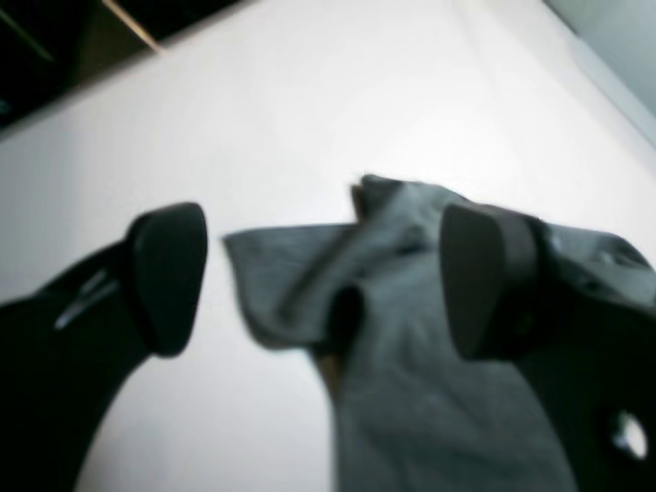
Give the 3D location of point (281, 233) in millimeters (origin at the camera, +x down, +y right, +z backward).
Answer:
(-9, -33, -269)

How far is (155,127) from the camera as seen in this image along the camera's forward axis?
26.3cm

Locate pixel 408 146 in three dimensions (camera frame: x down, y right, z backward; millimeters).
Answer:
(-93, 75, -349)

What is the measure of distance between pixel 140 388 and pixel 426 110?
1.134 ft

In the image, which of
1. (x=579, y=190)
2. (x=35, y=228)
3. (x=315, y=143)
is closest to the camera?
(x=35, y=228)

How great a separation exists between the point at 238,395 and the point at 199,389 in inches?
0.92

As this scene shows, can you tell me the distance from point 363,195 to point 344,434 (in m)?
0.180

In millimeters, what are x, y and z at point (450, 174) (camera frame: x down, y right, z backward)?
(-68, 117, -356)

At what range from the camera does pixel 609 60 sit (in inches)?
21.97

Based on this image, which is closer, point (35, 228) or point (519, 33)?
point (35, 228)

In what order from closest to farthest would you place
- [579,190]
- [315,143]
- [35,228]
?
[35,228]
[315,143]
[579,190]

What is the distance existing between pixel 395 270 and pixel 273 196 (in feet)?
0.349

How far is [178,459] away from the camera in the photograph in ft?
0.655

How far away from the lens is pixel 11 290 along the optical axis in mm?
199

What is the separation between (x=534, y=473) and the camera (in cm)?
26.5

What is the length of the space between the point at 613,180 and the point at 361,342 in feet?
1.377

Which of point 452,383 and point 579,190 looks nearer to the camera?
point 452,383

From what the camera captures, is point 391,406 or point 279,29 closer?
point 391,406

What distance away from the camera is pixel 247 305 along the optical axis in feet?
0.795

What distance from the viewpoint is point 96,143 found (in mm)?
244

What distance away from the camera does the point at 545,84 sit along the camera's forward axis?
19.23 inches

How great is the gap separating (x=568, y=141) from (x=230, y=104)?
0.409 meters

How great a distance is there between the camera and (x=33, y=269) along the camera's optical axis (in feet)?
0.678
